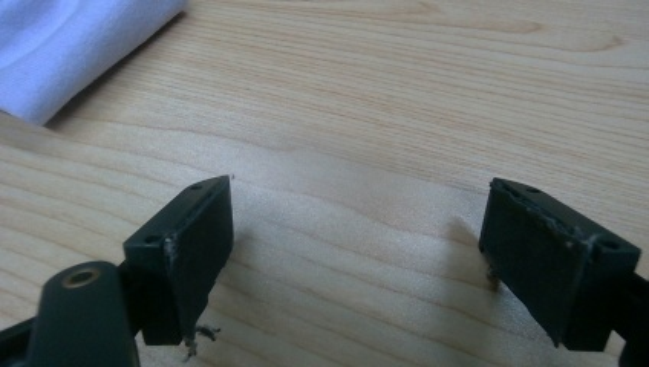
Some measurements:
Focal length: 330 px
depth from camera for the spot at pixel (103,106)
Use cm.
12.9 centimeters
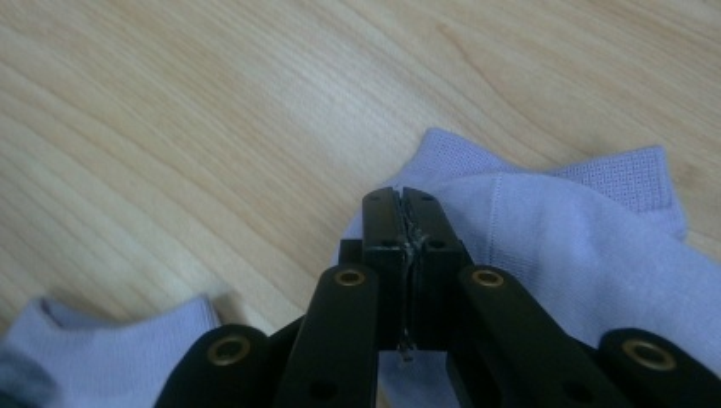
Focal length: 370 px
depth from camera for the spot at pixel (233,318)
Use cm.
11.3 centimeters
